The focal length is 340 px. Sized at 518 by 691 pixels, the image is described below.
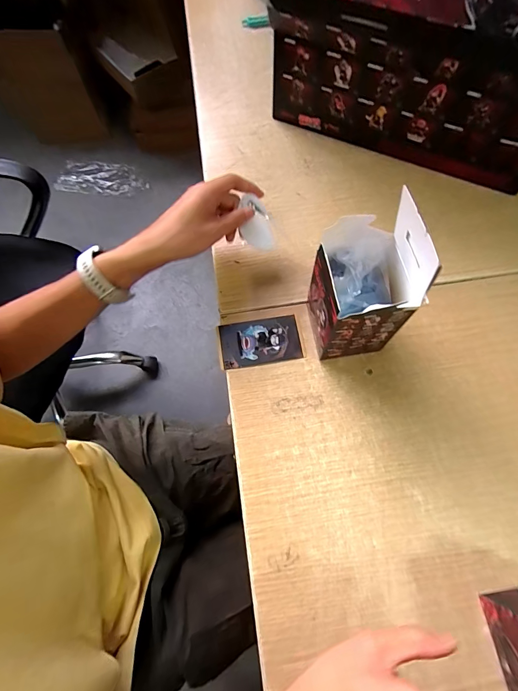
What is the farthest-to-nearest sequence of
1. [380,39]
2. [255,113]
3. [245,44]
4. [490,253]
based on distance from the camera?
[245,44] → [255,113] → [490,253] → [380,39]

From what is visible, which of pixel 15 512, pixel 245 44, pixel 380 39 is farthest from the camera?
pixel 245 44

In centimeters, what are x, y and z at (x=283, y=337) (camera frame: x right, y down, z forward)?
(3.0, -1.0, 41.9)

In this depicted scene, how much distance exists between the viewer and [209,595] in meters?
0.458

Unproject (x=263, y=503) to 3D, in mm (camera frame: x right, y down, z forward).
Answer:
(5, 164, 359)

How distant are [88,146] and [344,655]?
5.966ft

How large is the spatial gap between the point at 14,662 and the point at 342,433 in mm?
325

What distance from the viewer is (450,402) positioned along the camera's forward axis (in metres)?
0.389

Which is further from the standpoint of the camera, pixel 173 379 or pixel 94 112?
pixel 94 112

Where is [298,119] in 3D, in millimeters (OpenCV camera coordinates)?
(58, -337, 511)

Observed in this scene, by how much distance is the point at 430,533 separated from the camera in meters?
0.347

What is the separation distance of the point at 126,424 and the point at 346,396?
35.6cm

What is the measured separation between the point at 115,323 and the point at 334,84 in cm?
101.0

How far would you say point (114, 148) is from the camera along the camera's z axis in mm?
1472

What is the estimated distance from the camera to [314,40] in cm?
40.4

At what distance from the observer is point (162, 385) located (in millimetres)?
1148

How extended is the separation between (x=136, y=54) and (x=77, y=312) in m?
1.343

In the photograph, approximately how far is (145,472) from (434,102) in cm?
60.8

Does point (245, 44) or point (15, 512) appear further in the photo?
point (245, 44)

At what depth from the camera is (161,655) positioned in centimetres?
42.5

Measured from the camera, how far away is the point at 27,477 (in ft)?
1.104

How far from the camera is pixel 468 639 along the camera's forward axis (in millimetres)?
315

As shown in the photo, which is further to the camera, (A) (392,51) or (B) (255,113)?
(B) (255,113)
